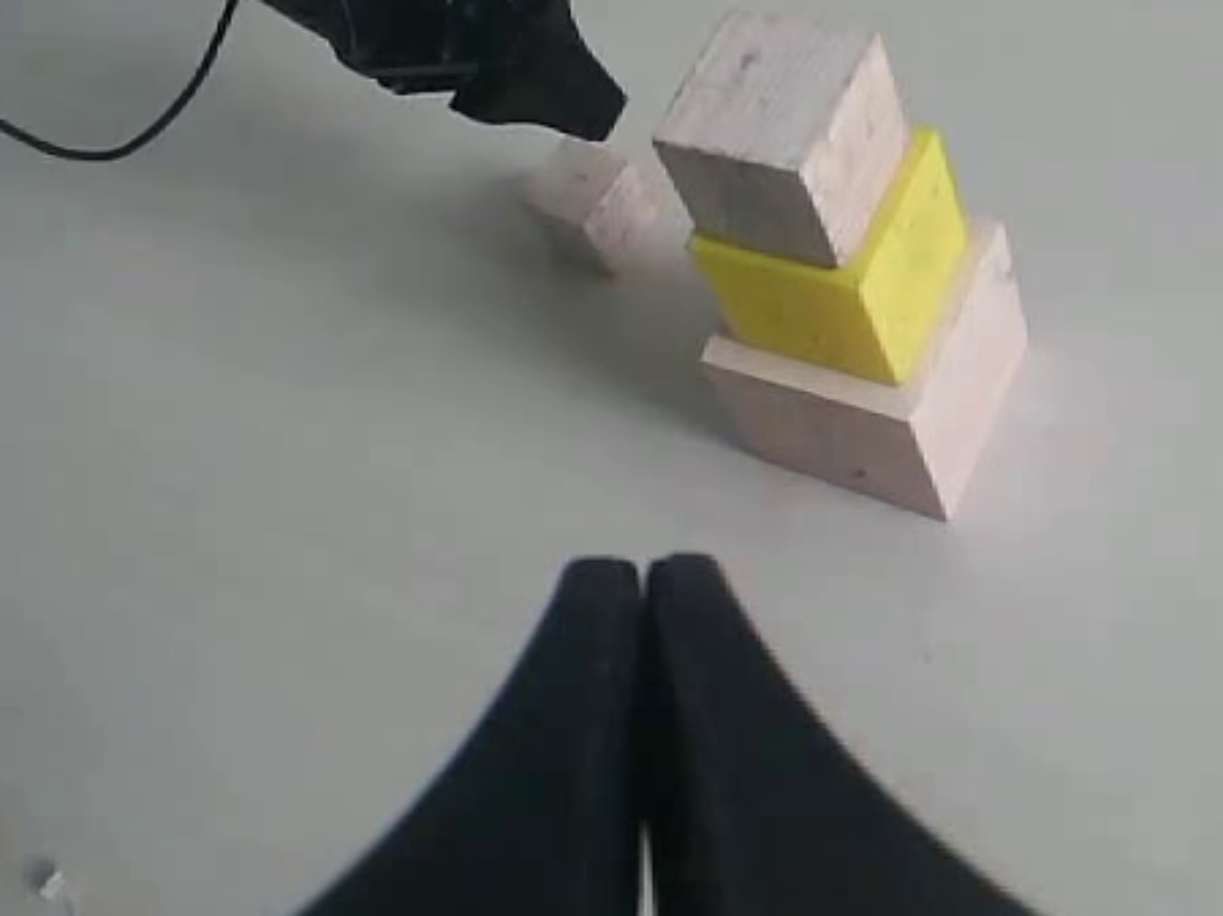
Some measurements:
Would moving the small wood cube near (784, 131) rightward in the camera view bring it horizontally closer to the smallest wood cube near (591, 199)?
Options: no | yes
no
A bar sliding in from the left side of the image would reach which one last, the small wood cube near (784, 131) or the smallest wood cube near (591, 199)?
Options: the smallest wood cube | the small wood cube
the small wood cube
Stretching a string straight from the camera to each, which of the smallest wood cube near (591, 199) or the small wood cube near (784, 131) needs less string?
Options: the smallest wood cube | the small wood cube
the small wood cube
